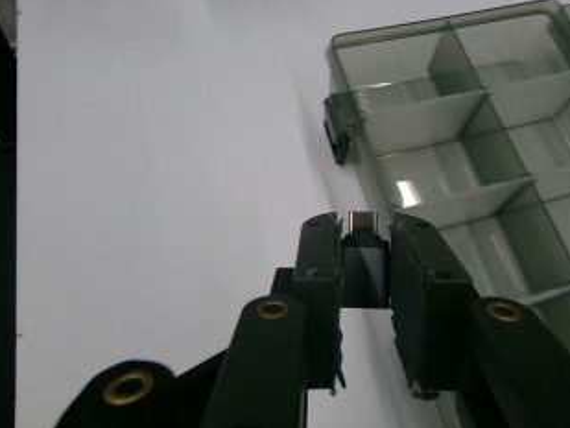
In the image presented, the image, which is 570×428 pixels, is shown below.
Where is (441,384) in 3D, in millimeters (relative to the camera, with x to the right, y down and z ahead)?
(29, 32, 72)

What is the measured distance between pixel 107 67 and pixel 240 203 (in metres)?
0.12

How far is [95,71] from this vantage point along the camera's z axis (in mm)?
252

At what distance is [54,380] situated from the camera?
0.606 ft

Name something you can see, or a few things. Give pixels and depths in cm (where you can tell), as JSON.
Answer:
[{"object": "box", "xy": [524, 152]}, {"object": "small black adapter", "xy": [364, 268], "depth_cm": 9.1}]

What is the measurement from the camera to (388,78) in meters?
0.23

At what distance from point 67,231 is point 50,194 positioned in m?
0.02

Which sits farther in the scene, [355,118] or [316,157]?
[316,157]

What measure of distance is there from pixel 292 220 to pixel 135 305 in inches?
3.33

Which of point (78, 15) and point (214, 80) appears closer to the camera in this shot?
point (214, 80)

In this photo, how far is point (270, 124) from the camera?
23.1 cm

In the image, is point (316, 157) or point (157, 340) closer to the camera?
point (157, 340)

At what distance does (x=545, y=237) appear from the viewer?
16.2 centimetres

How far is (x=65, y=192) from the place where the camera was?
22.1cm

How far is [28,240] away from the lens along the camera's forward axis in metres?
0.21

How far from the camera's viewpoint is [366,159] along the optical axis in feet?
0.58

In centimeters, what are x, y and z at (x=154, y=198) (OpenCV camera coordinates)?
(-6.7, -0.8, 21.7)

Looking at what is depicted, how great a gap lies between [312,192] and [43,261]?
0.448ft
